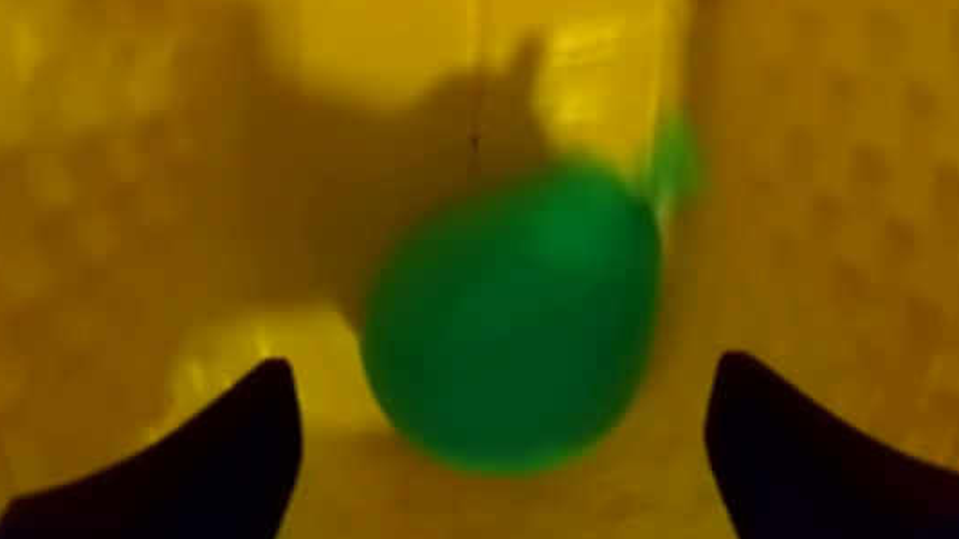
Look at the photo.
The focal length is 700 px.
required jaw opening for the green pear seen at [512, 319]: 0.088 m
farther of the yellow basket seen at [107, 179] and the green pear seen at [512, 319]: the green pear
